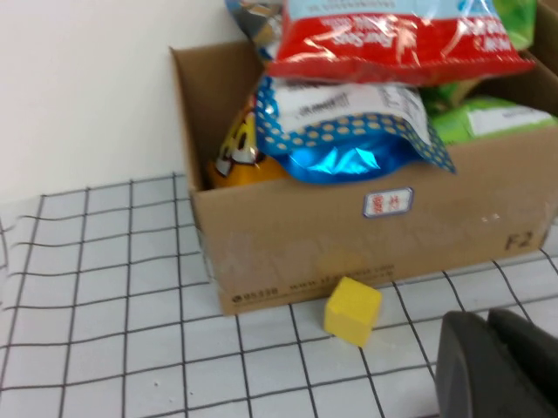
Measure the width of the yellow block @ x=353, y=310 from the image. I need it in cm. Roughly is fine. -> Looks like 4 centimetres.
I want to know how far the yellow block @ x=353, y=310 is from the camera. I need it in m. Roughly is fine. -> 0.43 metres, roughly.
